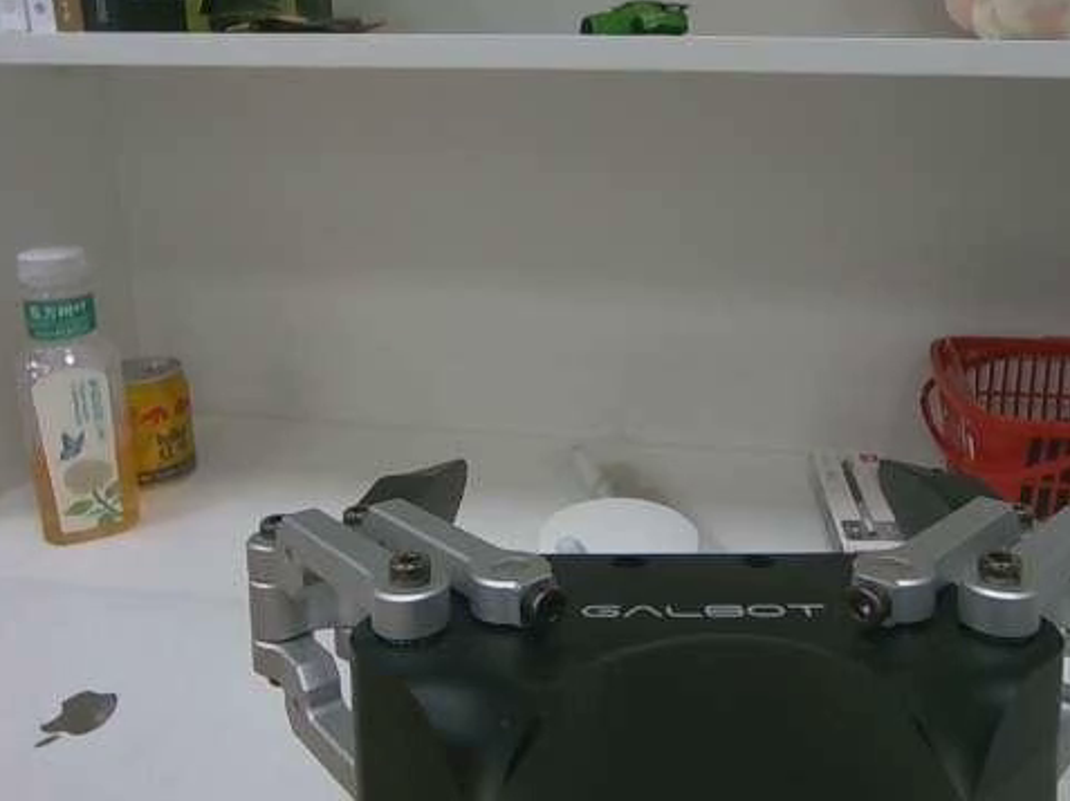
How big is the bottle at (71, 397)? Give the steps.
Physical size ≈ 20.5 cm
Edges: (50, 247), (92, 537)
Apparent size = √((92 − 50)² + (537 − 247)²) = 293 px
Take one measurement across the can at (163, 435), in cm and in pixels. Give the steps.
Physical size ≈ 9.6 cm
Edges: (152, 358), (169, 478)
Apparent size = √((169 − 152)² + (478 − 358)²) = 121 px
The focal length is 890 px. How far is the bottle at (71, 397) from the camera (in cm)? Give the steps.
Depth = focal length × physical size ÷ apparent size = 890 × 20.5 ÷ 293 = 62.3 cm
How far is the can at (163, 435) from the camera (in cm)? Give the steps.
Depth = focal length × physical size ÷ apparent size = 890 × 9.6 ÷ 121 = 70.6 cm
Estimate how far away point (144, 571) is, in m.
0.58
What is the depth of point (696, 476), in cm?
72.2
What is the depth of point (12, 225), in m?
0.68
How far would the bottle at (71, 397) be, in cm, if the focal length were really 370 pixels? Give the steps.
Depth = focal length × physical size ÷ apparent size = 370 × 20.5 ÷ 293 = 25.9 cm
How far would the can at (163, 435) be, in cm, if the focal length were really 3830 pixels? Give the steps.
Depth = focal length × physical size ÷ apparent size = 3830 × 9.6 ÷ 121 = 303.9 cm
